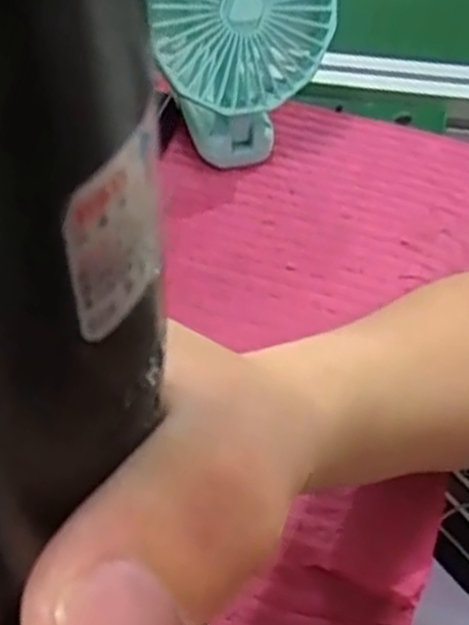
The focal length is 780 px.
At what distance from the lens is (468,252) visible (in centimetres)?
42.5

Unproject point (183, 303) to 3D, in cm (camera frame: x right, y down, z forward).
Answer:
(-2.5, -0.3, 39.1)

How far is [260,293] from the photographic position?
0.393 metres

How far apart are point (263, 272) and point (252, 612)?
180mm

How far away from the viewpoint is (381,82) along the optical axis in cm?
54.9

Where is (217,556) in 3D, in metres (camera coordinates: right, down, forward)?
(-0.002, 0.026, 0.082)

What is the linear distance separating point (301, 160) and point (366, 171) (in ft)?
0.123

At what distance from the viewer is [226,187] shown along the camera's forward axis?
1.485ft

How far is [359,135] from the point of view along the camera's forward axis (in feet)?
1.605

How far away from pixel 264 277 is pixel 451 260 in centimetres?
10.0

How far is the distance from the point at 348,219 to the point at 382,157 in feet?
0.195

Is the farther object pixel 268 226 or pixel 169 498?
pixel 268 226

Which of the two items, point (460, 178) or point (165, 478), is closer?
point (165, 478)

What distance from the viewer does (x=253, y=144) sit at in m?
0.465

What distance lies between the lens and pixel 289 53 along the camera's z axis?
1.427 feet

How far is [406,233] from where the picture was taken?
0.424 metres

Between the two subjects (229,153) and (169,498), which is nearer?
(169,498)

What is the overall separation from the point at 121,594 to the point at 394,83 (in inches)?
20.35

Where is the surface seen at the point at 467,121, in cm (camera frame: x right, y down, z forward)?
(15.2, -12.2, 54.0)

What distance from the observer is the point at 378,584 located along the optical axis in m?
0.277

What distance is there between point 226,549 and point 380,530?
22.1 centimetres
